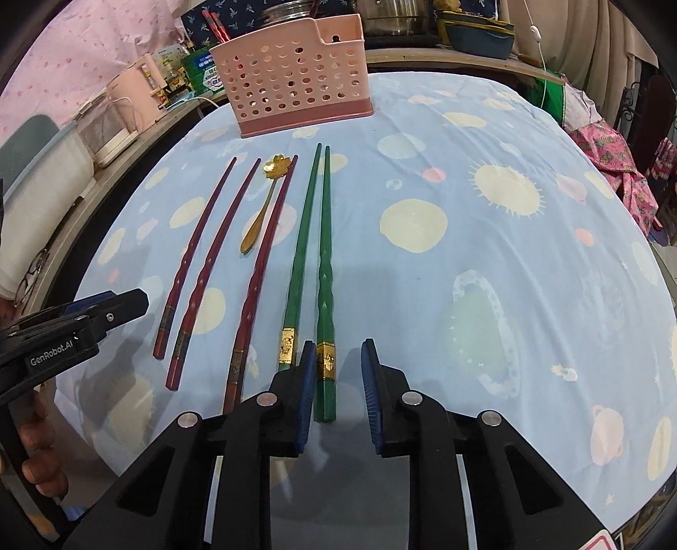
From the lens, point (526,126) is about 22.7 centimetres away.
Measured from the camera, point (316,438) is 10.9 centimetres away.
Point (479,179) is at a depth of 17.9 centimetres.
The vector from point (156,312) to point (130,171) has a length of 48.1 centimetres.
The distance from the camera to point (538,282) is 12.7 centimetres.
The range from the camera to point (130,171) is 40.2 centimetres.
